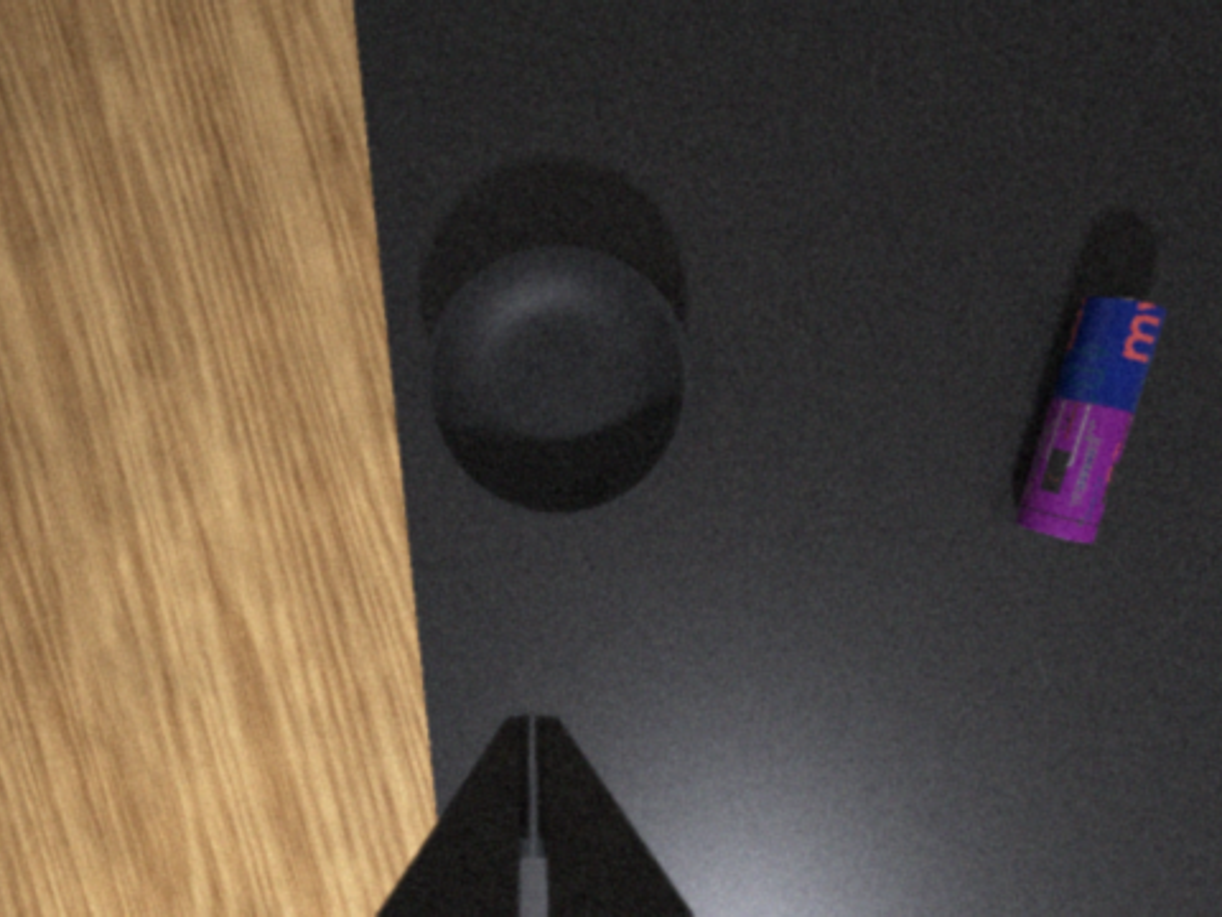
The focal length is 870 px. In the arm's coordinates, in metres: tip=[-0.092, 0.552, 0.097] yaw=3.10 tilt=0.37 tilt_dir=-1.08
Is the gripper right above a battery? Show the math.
Battery: pixel (1090, 416)
Spot straight below the gripper: (613, 558)
Offset right in the image ≈ 0.139 m
Offset up in the image ≈ 0.050 m
Image right, in the arm's axes = (cos(yaw), sin(yaw)) = (cos(3.10), sin(3.10)) = (-0.999, 0.042)
Image up, in the arm's axes = (-sin(yaw), cos(yaw)) = (-0.042, -0.999)
Move = offset right × image right + offset up × image up = 0.139 × (-0.999, 0.042) + 0.050 × (-0.042, -0.999) = (-0.141, -0.044) m
Goal = tip + move = (-0.092, 0.552) + (-0.141, -0.044) = (-0.233, 0.508) m
Length of the move = √((-0.141)² + (-0.044)²) = 0.148 m
Lined up (within 0.02 m)? 0.148 ≥ 0.02, so no
